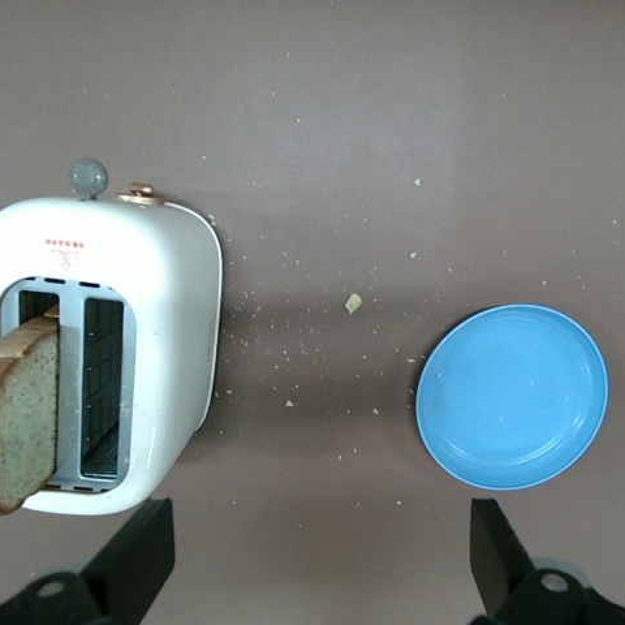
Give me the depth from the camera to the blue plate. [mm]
Approx. 532 mm
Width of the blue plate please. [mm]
Approx. 203 mm
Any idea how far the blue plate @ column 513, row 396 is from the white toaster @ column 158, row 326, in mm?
Approx. 365 mm
